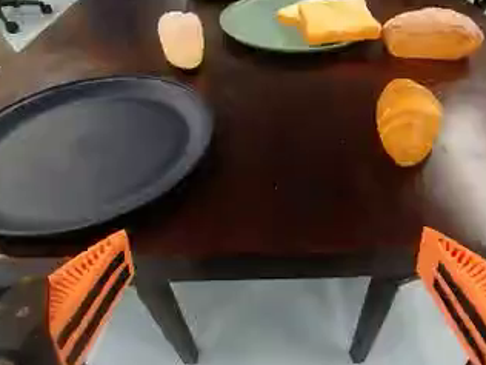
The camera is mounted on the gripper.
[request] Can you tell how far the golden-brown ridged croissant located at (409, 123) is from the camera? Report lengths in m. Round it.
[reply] 0.35 meters
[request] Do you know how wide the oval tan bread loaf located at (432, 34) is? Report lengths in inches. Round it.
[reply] 3 inches
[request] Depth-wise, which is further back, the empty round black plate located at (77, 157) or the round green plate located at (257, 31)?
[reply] the round green plate
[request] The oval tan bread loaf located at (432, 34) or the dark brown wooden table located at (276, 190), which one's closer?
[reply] the dark brown wooden table
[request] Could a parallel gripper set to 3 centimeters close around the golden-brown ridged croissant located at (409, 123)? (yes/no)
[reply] no
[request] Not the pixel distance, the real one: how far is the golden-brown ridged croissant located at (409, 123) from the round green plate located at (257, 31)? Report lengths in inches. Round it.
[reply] 13 inches
